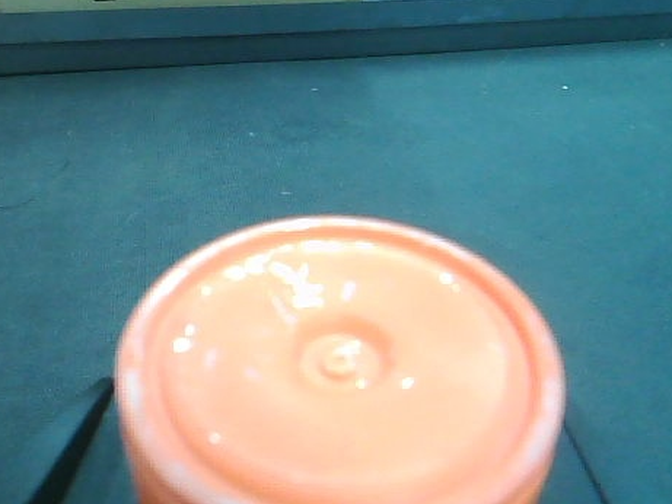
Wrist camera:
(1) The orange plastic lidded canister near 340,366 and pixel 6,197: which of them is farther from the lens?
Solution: pixel 6,197
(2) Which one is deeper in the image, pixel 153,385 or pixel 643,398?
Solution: pixel 643,398
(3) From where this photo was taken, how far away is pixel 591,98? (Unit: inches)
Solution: 34.3
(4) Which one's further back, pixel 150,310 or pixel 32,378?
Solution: pixel 32,378
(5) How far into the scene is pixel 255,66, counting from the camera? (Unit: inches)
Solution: 35.3
